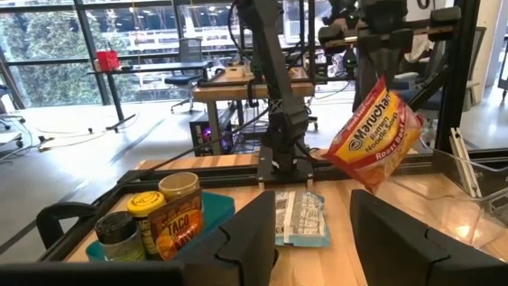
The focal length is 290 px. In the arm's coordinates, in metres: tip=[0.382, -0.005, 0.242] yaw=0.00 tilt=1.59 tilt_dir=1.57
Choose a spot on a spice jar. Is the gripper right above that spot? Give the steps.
Spice jar: at (115, 226)
Where the gripper would land: below the image
Gap right in the image ≈ -0.237 m
Gap up in the image ≈ 0.211 m
Image right, in the arm's axes = (cos(yaw), sin(yaw)) = (cos(0.00), sin(0.00)) = (1.000, 0.000)
Image up, in the arm's axes = (-sin(yaw), cos(yaw)) = (0.000, 1.000)
Move = gap right × image right + gap up × image up = -0.237 × (1.000, 0.000) + 0.211 × (0.000, 1.000) = (-0.237, 0.211) m
New position = tip + move = (0.382, -0.005) + (-0.237, 0.211) = (0.145, 0.206) m
Length of the move = √((-0.237)² + 0.211²) = 0.317 m
Lined up (within 0.02 m)? 0.317 ≥ 0.02, so no
